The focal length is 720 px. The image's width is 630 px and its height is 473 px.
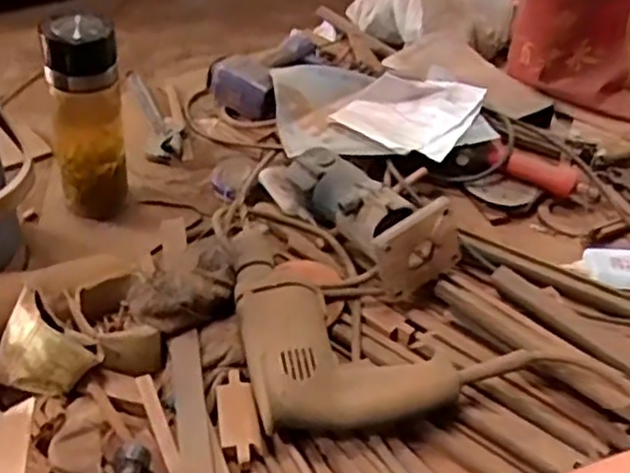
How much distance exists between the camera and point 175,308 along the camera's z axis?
651mm

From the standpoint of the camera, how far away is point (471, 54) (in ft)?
3.75

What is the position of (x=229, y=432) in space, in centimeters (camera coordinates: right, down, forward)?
(-7.2, 16.6, 61.1)

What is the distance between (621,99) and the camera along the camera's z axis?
108.3 cm

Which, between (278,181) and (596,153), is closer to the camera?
(278,181)

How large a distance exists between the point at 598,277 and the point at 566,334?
0.12 meters

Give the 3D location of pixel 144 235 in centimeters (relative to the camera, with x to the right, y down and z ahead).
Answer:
(-19.4, -0.2, 81.5)

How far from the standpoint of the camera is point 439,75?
102.5 cm

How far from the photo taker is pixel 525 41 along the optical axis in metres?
1.08

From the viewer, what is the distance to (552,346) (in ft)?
2.19

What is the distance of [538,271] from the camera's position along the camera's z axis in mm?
825

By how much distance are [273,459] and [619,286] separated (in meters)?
0.47

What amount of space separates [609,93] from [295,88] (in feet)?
1.69

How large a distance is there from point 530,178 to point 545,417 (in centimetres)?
38.8

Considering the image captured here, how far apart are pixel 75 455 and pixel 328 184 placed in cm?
37.4

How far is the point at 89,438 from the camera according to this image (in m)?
0.61

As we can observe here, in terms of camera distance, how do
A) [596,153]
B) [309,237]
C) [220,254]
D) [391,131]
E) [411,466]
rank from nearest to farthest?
[411,466]
[220,254]
[309,237]
[391,131]
[596,153]

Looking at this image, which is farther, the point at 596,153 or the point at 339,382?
the point at 596,153

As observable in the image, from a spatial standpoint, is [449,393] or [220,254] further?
[220,254]

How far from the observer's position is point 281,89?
95.5 cm

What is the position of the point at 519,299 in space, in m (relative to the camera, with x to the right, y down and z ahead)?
(0.221, 0.067, 0.781)

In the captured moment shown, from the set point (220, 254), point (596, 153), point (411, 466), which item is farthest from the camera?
point (596, 153)

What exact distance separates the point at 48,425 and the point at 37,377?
0.137 feet
